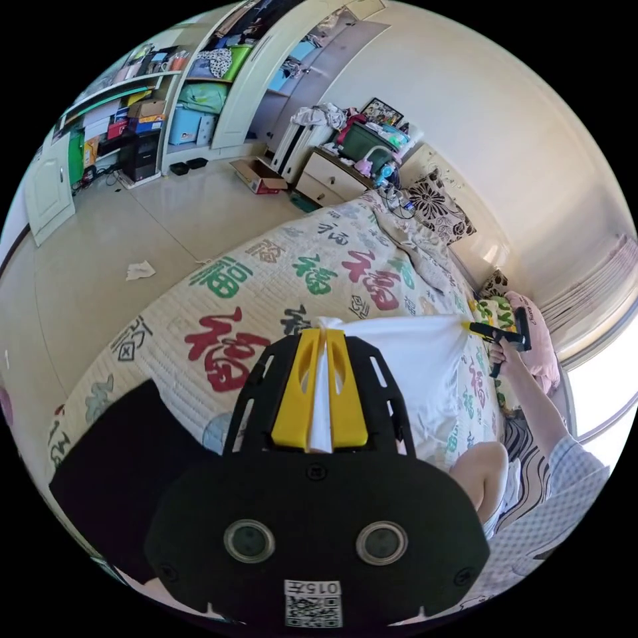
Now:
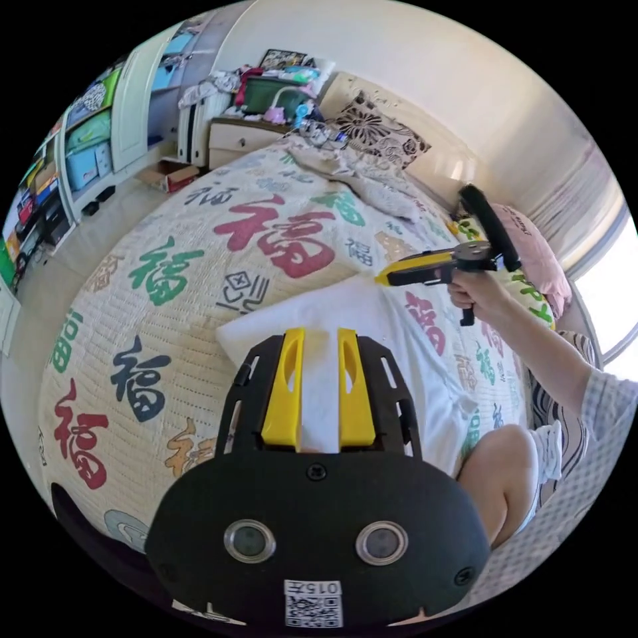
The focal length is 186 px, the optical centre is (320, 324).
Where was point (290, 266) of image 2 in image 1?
[379, 302]
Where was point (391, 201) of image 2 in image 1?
[434, 276]
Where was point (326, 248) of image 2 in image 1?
[394, 299]
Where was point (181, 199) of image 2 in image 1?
[314, 226]
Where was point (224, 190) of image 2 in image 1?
[340, 233]
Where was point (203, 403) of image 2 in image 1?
hidden
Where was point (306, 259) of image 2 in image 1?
[385, 301]
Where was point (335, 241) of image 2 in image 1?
[399, 295]
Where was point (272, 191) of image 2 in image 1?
[367, 247]
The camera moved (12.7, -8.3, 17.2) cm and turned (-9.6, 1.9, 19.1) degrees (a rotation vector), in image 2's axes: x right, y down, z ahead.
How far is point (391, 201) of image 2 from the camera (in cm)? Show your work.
In image 1: (434, 276)
Lens distortion: too large to triangulate
Depth ≈ 44.4 cm
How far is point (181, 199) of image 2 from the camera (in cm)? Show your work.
In image 1: (314, 226)
Lens distortion: too large to triangulate
Depth ≈ 23.6 cm
